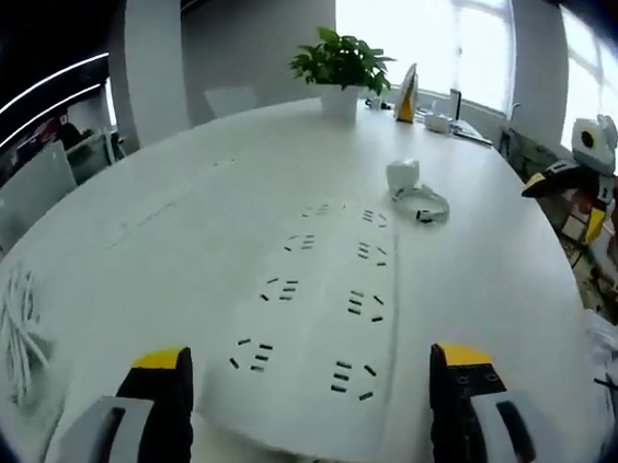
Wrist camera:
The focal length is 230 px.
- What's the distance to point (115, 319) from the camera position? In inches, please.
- 5.4 inches
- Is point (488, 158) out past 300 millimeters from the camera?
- Yep
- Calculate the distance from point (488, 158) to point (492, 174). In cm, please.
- 16.6 centimeters
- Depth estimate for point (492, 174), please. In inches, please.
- 15.0 inches
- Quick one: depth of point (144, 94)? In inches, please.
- 63.3 inches
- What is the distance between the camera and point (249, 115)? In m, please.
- 0.883 meters
